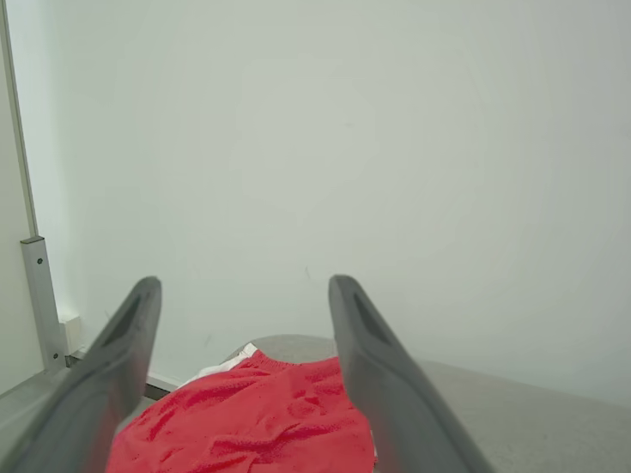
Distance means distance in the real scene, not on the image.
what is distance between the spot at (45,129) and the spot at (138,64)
The vector from the spot at (45,129) to the spot at (138,64) has a length of 28.4 centimetres.

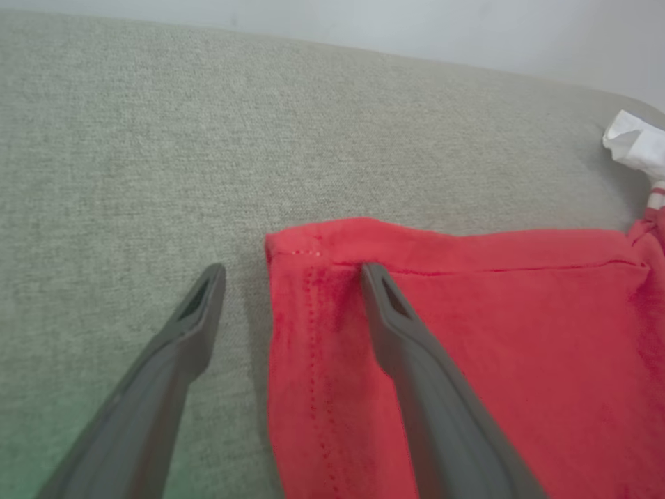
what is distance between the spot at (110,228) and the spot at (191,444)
The vector from the spot at (110,228) to the spot at (191,444) has a length of 6.9 centimetres.

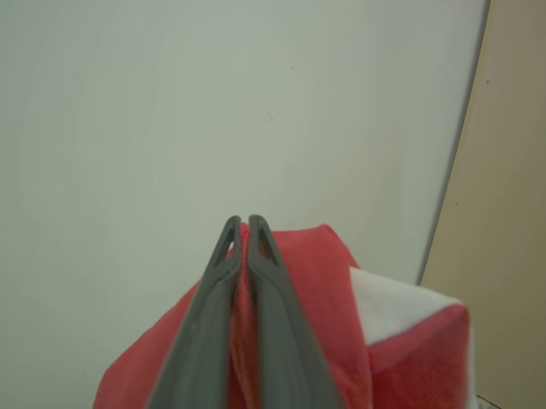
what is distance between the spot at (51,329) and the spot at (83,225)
The vector from the spot at (51,329) to the spot at (83,225) has a length of 16.2 centimetres.

